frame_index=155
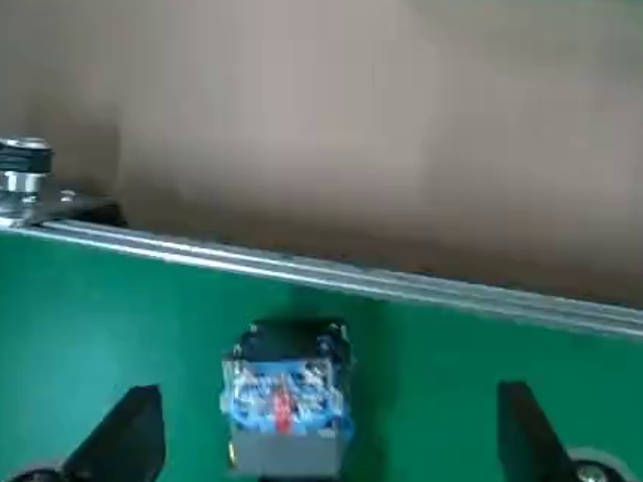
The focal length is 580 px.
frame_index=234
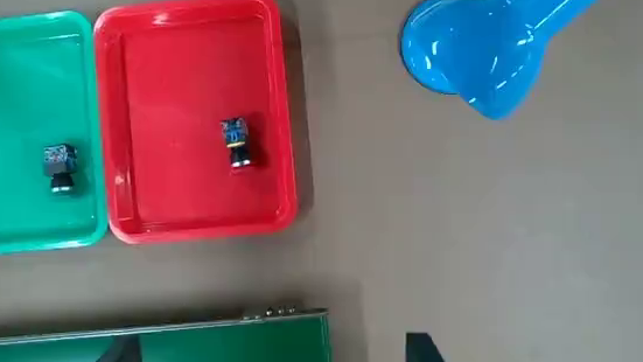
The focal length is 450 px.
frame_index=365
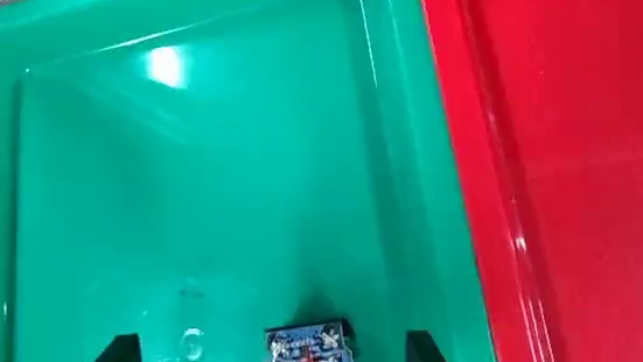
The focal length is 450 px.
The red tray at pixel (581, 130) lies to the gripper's right.
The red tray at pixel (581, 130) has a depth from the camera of 20.0 centimetres.
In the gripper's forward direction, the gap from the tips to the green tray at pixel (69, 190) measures 10.1 centimetres.
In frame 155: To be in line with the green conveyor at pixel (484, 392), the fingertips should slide 4.9 centimetres to the right.
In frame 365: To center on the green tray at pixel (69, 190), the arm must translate left.
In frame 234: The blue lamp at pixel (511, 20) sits 28.1 centimetres from the gripper's fingertips.
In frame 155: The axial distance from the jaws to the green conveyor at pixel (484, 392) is 4.2 centimetres.
